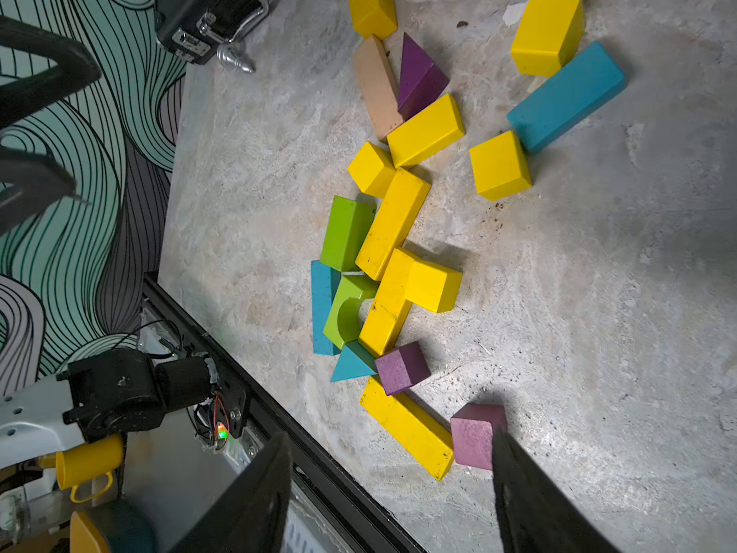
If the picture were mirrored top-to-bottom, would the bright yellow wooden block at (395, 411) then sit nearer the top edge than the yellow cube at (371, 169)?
Yes.
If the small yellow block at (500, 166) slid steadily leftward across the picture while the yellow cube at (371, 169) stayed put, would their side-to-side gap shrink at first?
Yes.
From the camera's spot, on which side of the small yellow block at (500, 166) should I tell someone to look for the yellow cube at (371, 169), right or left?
Left.
